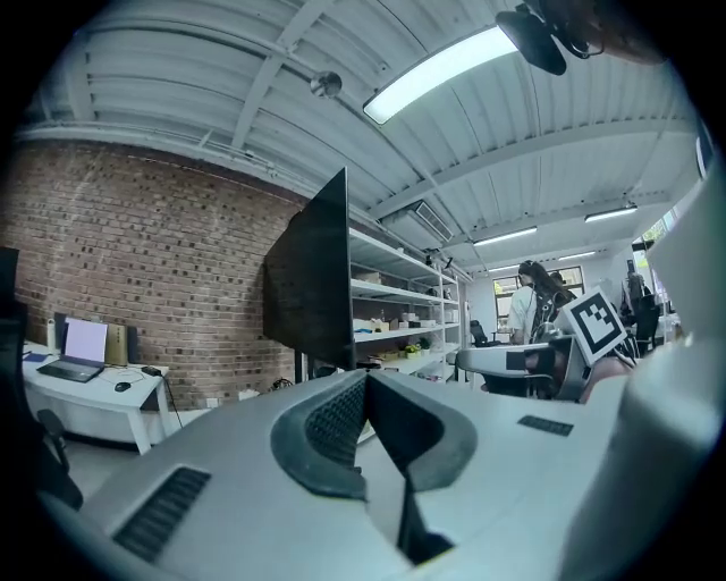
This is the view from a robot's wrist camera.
The estimated depth of the screen seen at (x=313, y=277) from the camera is 0.67m.
Of the two, the spot at pixel (x=315, y=345) and the spot at pixel (x=356, y=247), the one nearest the camera is the spot at pixel (x=315, y=345).
From the lens, the spot at pixel (x=386, y=141) is about 1.46m away.
Of the spot at pixel (x=214, y=217) and the spot at pixel (x=391, y=312), the camera is farther from the spot at pixel (x=391, y=312).
